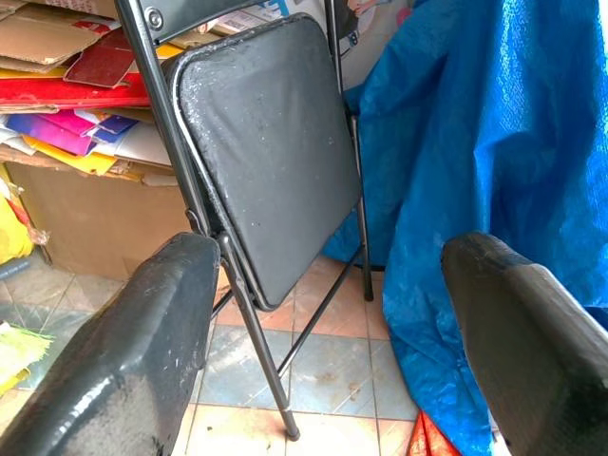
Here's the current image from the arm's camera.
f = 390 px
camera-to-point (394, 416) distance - 797mm.
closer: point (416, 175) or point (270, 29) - Point (270, 29).
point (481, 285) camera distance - 80mm.
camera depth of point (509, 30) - 499mm.
